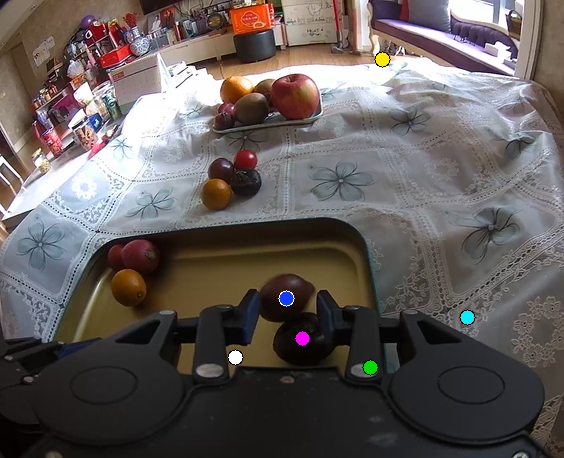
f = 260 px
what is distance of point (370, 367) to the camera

5.7 centimetres

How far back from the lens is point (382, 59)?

190.3 centimetres

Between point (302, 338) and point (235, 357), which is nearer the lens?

Point (302, 338)

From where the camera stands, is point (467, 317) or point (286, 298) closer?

Point (286, 298)

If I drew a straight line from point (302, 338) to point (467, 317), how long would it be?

12.1 centimetres

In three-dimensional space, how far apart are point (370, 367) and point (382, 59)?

257.1 centimetres

